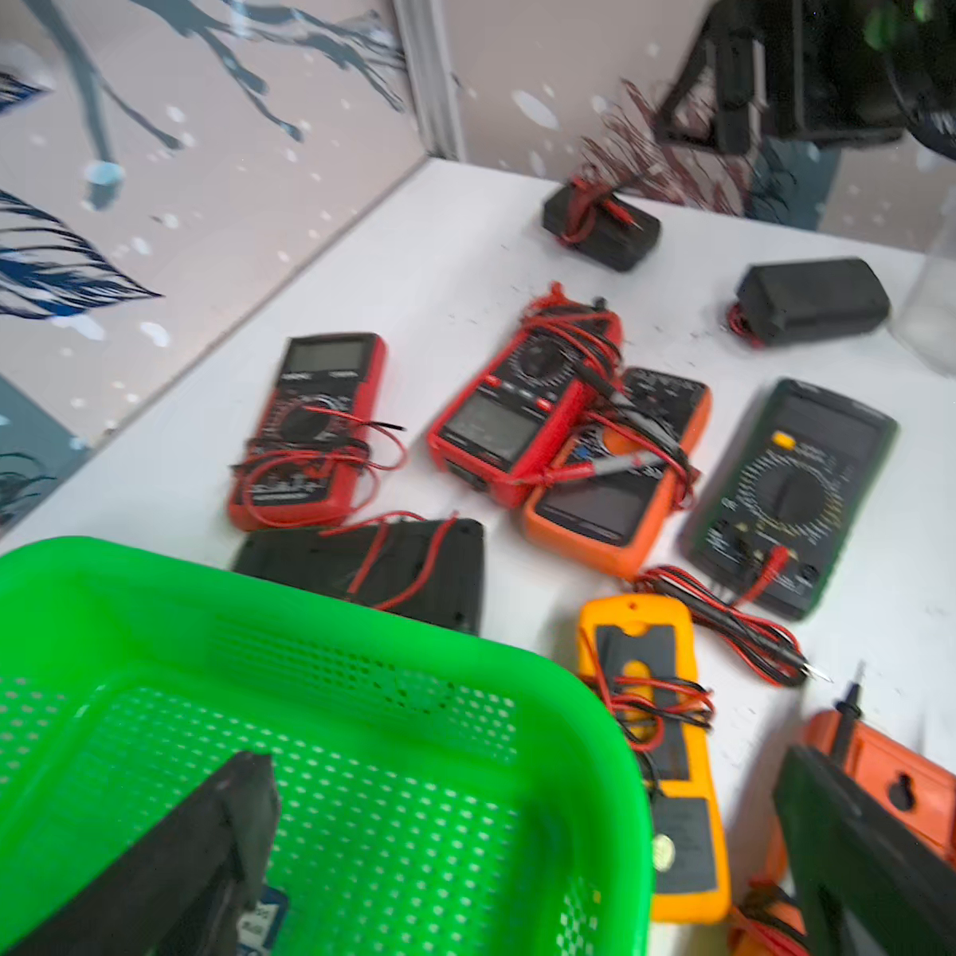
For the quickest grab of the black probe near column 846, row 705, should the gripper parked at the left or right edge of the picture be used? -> right
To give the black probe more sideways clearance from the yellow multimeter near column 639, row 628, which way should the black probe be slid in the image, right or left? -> right
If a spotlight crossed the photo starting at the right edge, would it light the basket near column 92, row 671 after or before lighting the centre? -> after
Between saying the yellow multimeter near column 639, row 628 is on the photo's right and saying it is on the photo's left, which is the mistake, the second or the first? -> the second
